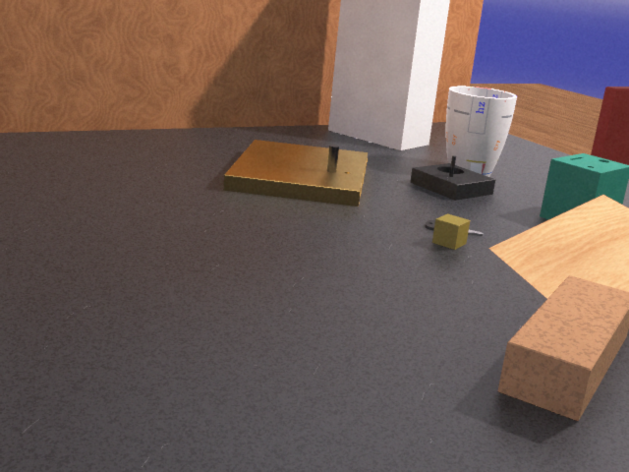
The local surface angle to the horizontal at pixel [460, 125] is 84 deg.
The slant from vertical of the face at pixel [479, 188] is 0 deg.
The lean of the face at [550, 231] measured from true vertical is 63 deg.
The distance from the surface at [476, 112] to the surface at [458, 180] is 4.1 inches.
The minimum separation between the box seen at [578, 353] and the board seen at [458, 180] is 11.7 inches.
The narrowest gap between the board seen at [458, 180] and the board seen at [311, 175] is 2.2 inches.
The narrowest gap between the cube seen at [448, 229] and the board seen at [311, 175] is 4.3 inches.
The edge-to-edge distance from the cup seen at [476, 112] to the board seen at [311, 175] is 4.1 inches.
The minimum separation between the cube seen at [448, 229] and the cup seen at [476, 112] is 9.3 inches.
